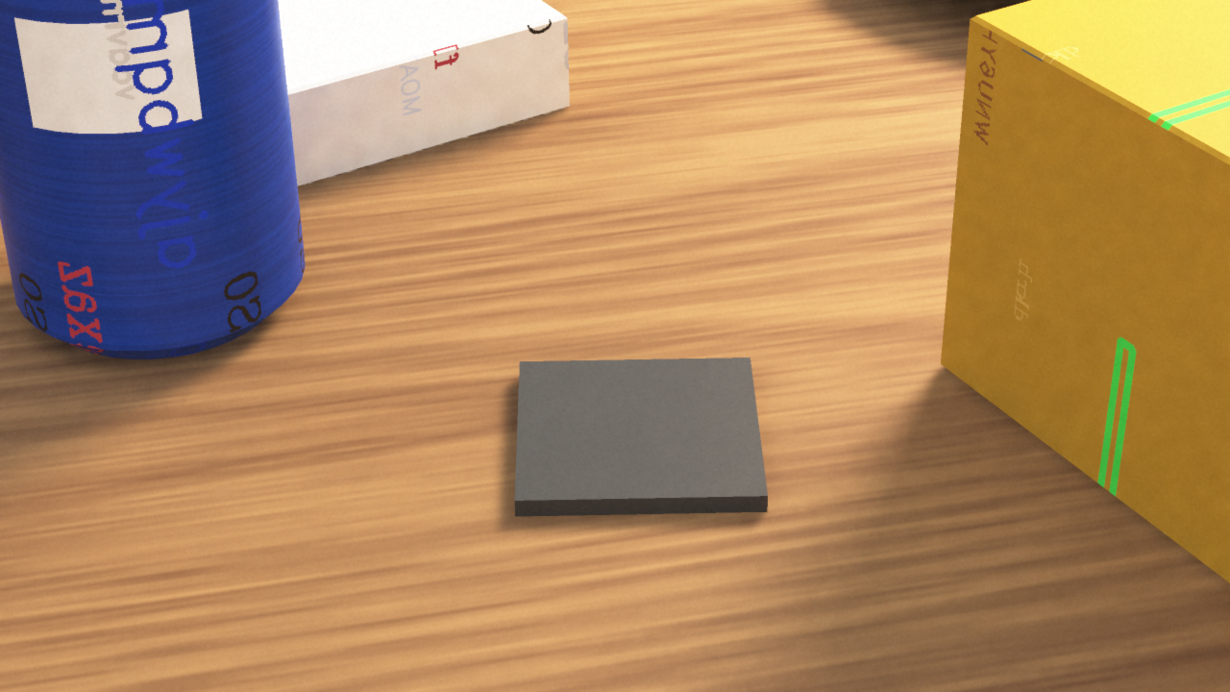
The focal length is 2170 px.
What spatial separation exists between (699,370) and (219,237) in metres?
0.101

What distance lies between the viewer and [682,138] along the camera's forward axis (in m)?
0.536

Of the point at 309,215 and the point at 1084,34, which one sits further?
the point at 309,215

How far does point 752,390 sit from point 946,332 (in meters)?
0.042

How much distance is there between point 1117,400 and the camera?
0.401 meters

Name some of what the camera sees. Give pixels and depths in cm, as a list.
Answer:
- tile (638,437): 42.2 cm

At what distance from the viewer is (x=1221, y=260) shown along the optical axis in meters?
0.366

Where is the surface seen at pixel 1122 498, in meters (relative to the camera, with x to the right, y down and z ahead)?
(0.096, 0.029, 0.408)

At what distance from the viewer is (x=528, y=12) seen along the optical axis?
53.8 cm

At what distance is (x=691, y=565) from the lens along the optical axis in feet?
1.296

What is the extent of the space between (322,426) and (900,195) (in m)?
0.156

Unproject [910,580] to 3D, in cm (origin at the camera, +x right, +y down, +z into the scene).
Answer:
(5.3, 4.2, 39.1)

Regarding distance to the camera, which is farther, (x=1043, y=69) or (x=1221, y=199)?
(x=1043, y=69)

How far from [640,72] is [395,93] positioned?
0.078 meters

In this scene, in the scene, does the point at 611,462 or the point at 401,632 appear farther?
the point at 611,462

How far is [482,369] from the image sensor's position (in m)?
0.450

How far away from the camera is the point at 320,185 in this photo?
518 mm

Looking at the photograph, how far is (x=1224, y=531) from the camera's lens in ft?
1.264
